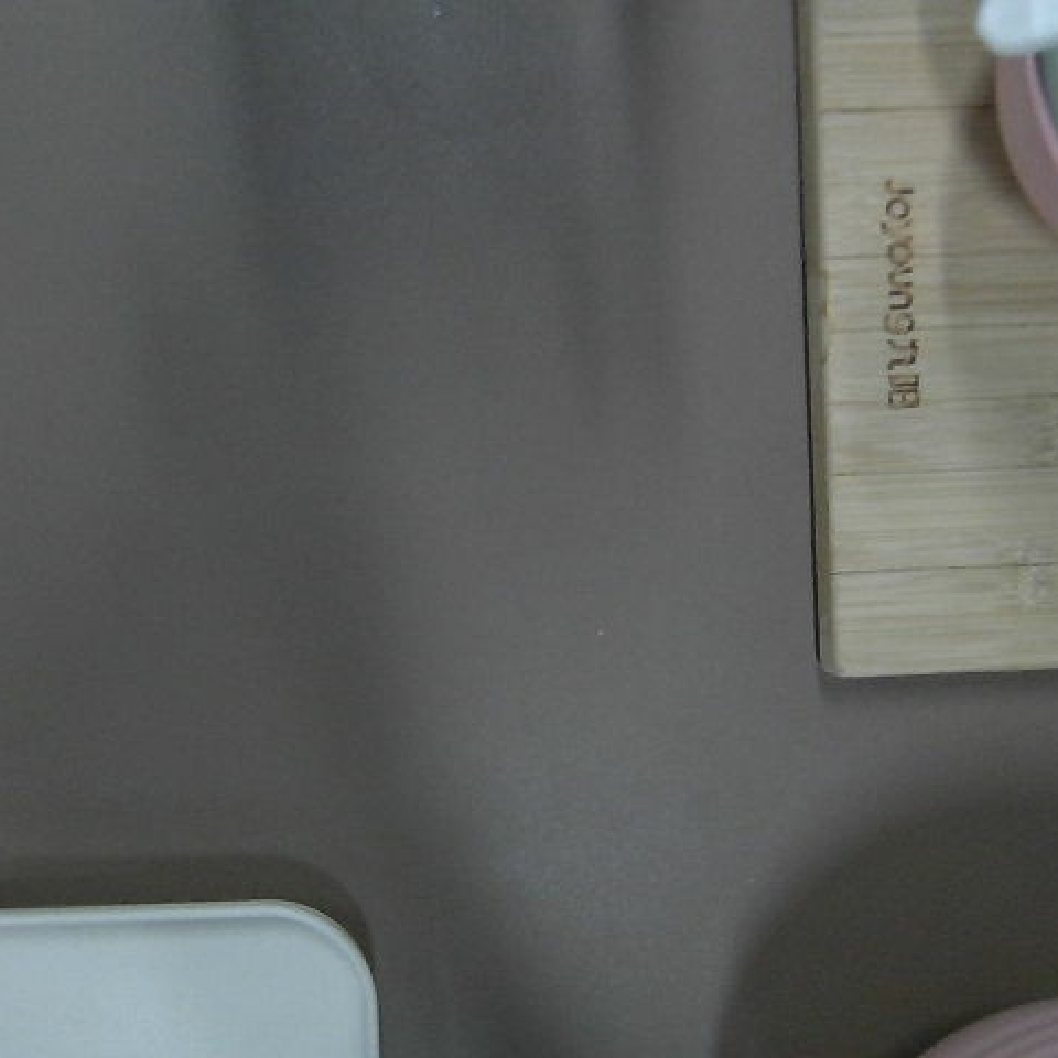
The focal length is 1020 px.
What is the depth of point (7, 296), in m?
0.320
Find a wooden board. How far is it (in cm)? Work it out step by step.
Location: (1006, 474)
Endpoints: (995, 116), (1010, 670)
Size in pixels = sqrt((1010 - 995)^2 + (670 - 116)^2) = 554 px
Actual size: about 17.1 cm
Distance from the camera = focal length * actual size / size in pixels = 1020 * 17.1 / 554 = 31.5 cm
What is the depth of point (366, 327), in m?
0.322
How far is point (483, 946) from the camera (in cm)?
33.2
